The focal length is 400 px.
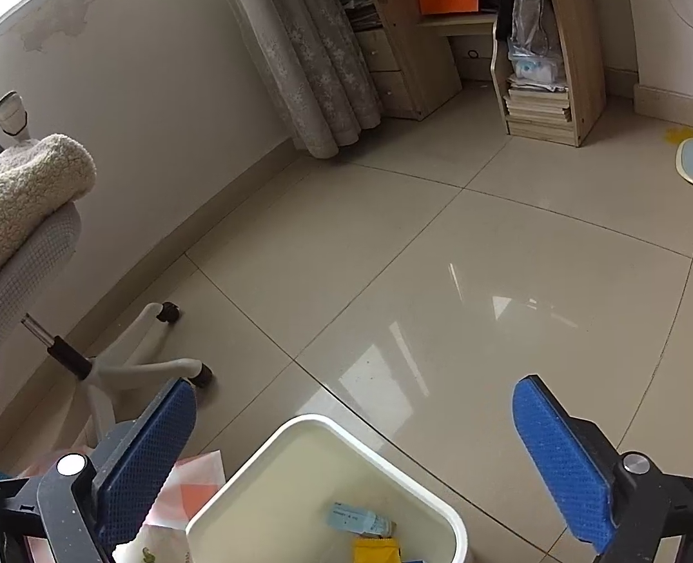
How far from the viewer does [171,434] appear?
0.296 ft

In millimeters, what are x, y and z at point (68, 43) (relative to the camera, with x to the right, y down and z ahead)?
(-855, -715, 824)

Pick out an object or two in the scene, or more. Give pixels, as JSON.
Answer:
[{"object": "grey office chair", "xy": [8, 276]}]

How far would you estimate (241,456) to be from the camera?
676 millimetres

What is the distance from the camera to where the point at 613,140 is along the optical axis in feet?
2.790

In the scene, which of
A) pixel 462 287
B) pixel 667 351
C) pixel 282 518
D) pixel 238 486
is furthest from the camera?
pixel 462 287

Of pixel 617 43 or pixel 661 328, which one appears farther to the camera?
pixel 617 43

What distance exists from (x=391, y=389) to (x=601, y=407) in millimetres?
350

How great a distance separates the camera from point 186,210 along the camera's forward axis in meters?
1.291

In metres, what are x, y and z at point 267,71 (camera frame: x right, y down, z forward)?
(-0.251, -0.658, 1.110)

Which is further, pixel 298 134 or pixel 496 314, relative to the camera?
pixel 298 134

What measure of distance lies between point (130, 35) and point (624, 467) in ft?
4.610

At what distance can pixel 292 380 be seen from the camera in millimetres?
761

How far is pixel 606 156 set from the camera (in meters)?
0.824

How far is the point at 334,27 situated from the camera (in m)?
1.069

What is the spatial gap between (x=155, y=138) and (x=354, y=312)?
88.5cm

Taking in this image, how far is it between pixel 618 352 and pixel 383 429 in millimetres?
407

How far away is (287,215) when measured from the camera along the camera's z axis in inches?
47.13
